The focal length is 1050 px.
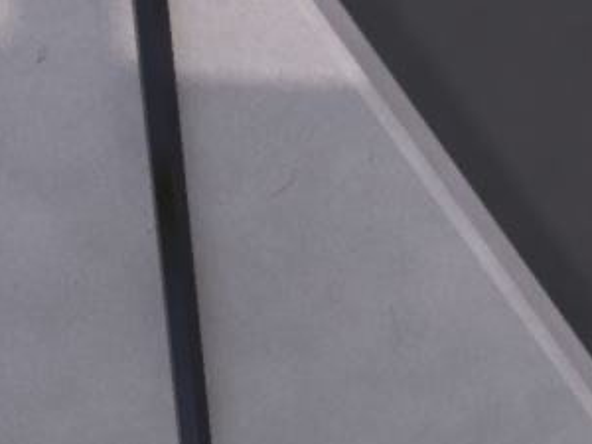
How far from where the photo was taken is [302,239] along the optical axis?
163mm

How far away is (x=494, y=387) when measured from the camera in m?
0.162

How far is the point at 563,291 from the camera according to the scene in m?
0.949

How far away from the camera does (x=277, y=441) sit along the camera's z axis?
0.170 meters

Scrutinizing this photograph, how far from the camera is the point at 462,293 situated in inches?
6.28

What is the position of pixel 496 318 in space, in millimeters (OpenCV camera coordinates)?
(31, 15, 159)

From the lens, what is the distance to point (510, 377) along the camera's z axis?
0.161 meters

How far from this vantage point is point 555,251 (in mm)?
943

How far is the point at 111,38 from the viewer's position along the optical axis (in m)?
0.162

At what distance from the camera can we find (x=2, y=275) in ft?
0.569
